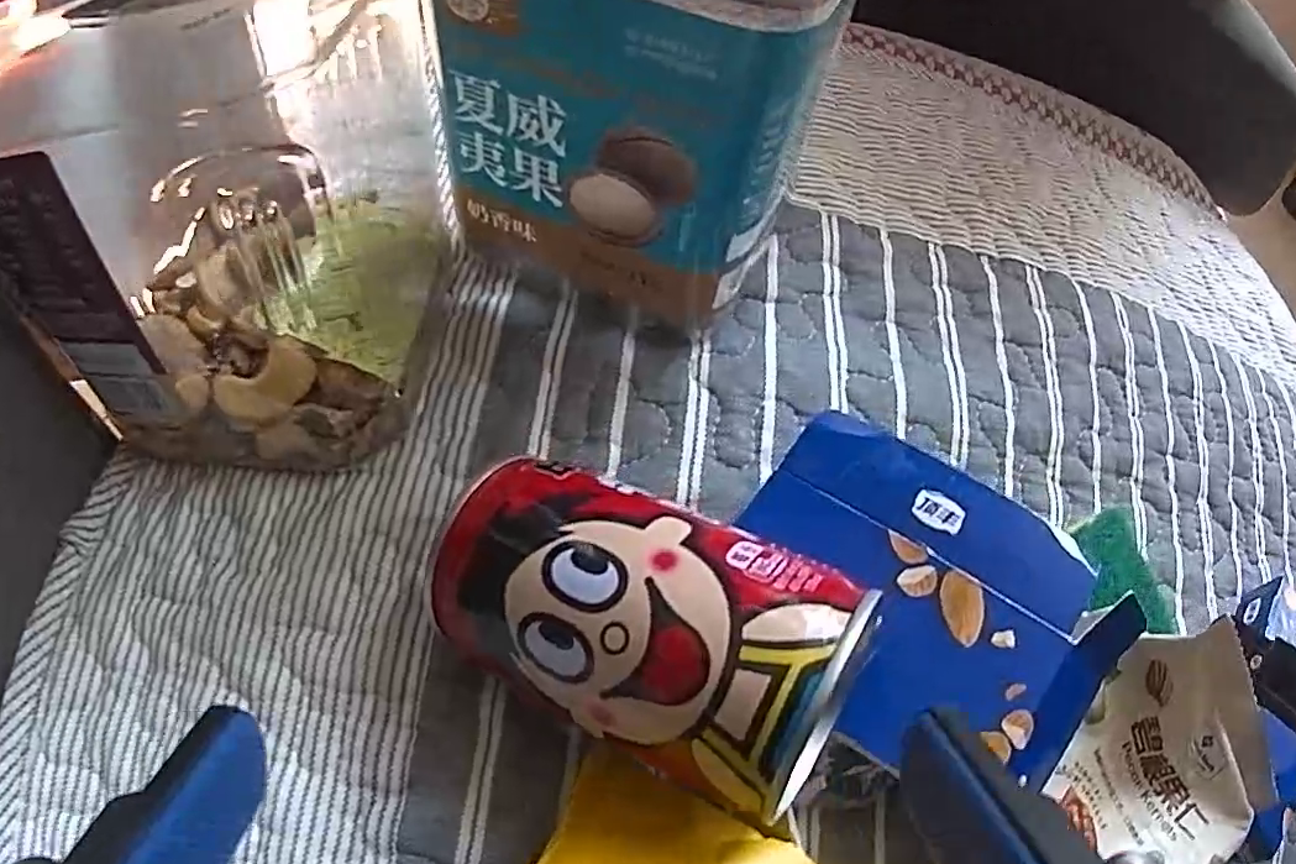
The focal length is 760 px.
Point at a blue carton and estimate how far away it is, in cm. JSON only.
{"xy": [935, 577], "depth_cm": 16.7}
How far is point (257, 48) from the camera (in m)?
0.110
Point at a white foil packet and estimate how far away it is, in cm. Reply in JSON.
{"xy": [1170, 775], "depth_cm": 15.0}
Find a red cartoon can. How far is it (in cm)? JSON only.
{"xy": [651, 639], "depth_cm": 13.2}
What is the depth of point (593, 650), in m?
0.137
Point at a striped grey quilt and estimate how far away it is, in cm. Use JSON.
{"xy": [318, 614], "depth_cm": 18.6}
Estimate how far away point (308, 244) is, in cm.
19.1
